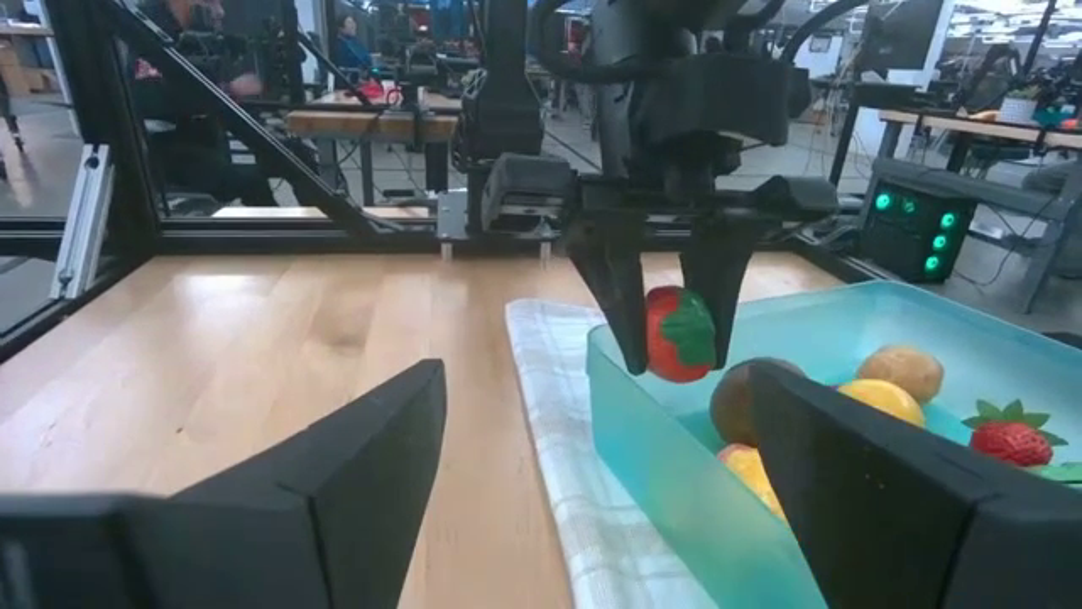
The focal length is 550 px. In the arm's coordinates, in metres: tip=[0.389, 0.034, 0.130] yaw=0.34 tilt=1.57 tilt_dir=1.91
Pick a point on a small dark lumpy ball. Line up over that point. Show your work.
Small dark lumpy ball: at (731, 400)
Spot straight below the gripper: below the picture
Error right in the picture: about 0.092 m
Error up in the picture: about 0.152 m
Picture right, in the arm's axes = (cos(yaw), sin(yaw)) = (cos(0.34), sin(0.34)) = (0.943, 0.333)
Picture up, in the arm's axes = (-sin(yaw), cos(yaw)) = (-0.333, 0.943)
Move = error right * picture right + error up * picture up = 0.092 * (0.943, 0.333) + 0.152 * (-0.333, 0.943) = (0.036, 0.174) m
Goal = tip + move = (0.389, 0.034) + (0.036, 0.174) = (0.425, 0.208) m
Length of the move = sqrt(0.036^2 + 0.174^2) = 0.178 m
Lined up before the move (within 0.02 m)? 0.178 >= 0.02, so no
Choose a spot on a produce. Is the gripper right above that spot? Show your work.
Produce: at (900, 364)
Spot straight below the gripper: below the picture
Error right in the picture: about 0.215 m
Error up in the picture: about 0.204 m
Picture right, in the arm's axes = (cos(yaw), sin(yaw)) = (cos(0.34), sin(0.34)) = (0.943, 0.333)
Picture up, in the arm's axes = (-sin(yaw), cos(yaw)) = (-0.333, 0.943)
Move = error right * picture right + error up * picture up = 0.215 * (0.943, 0.333) + 0.204 * (-0.333, 0.943) = (0.135, 0.264) m
Goal = tip + move = (0.389, 0.034) + (0.135, 0.264) = (0.524, 0.298) m
Length of the move = sqrt(0.135^2 + 0.264^2) = 0.297 m
Lined up (within 0.02 m)? 0.297 >= 0.02, so no
